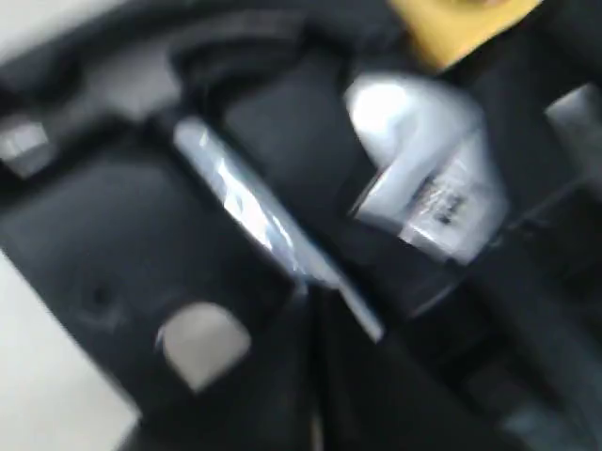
- point column 456, row 427 camera depth: 60 millimetres
- distance camera to point column 94, row 222: 140 millimetres
- point column 245, row 27 or point column 355, row 434 in front: point column 355, row 434
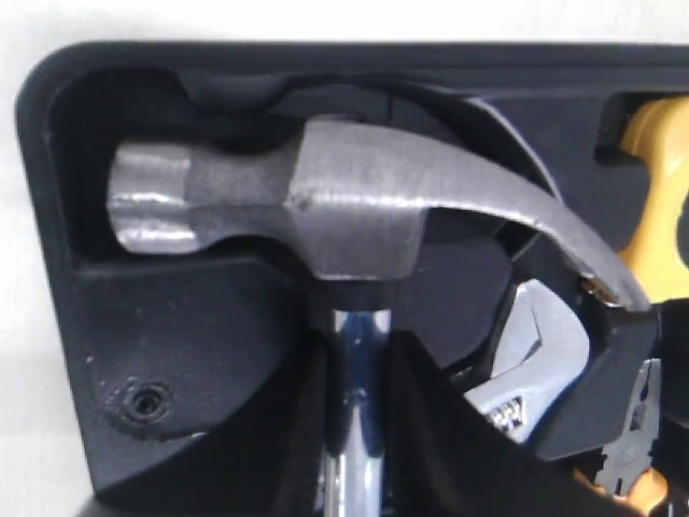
- the black toolbox near column 163, row 357 camera depth: 110 millimetres
- distance camera to point column 629, row 96: 139 millimetres
- point column 620, row 331 or point column 166, row 201 in front: point column 166, row 201
